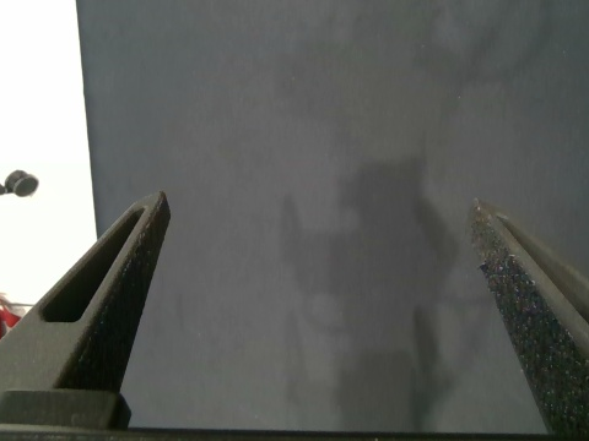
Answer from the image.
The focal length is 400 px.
[request] Distance of pixel x=545, y=243 from the lens? Roughly is fine. Say it as you would aloud.
[reply] Two hundred seventy-nine millimetres.
[request] dist pixel x=495, y=121 to pixel x=91, y=47? Roughly is fine. Say it as you would aloud.
[reply] Three hundred twenty-one millimetres.
[request] Can you tell me whether pixel x=495, y=121 or pixel x=91, y=47 is closer to the camera?
[reply] Pixel x=495, y=121.
[request] Could you check if pixel x=508, y=210 is closer to the camera than 200 millimetres? Yes or no?
[reply] No.
[request] Which lies at a shorter distance from the camera: pixel x=466, y=28 or pixel x=204, y=141?
[reply] Pixel x=466, y=28.
